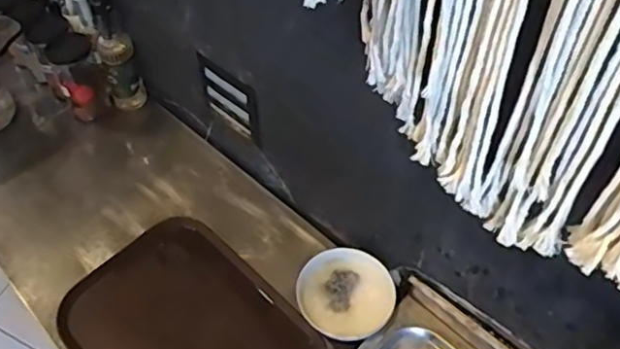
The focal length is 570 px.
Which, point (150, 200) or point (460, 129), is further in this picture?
point (150, 200)

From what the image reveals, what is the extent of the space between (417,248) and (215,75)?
1.435 ft

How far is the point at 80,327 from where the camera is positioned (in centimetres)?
93.0

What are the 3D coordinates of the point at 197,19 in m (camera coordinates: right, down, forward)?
(-0.180, -0.247, 0.887)

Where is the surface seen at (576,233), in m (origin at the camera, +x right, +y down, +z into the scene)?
(0.233, 0.050, 0.546)

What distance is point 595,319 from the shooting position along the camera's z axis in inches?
26.58

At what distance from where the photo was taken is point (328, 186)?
939 mm

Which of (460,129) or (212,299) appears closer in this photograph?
(460,129)

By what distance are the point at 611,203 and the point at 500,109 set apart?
11.3 cm

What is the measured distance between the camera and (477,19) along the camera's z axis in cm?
47.3

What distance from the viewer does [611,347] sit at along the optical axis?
0.69 meters

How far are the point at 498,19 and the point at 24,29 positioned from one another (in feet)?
3.36

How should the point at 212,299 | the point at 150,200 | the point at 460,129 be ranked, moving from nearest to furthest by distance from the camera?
the point at 460,129 → the point at 212,299 → the point at 150,200

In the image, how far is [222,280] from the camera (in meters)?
0.94

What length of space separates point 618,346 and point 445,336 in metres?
0.27

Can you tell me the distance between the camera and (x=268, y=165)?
3.404ft

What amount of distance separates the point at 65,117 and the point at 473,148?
3.134 feet

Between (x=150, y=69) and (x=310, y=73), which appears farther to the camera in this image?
(x=150, y=69)

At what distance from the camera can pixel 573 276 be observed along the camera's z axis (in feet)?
2.21

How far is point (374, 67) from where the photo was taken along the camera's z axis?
57.0 cm

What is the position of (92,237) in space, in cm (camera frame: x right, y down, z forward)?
(-41.9, 12.1, 107.7)

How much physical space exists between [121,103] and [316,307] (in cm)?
65.7

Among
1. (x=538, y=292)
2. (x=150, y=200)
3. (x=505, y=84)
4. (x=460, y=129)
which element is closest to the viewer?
(x=505, y=84)
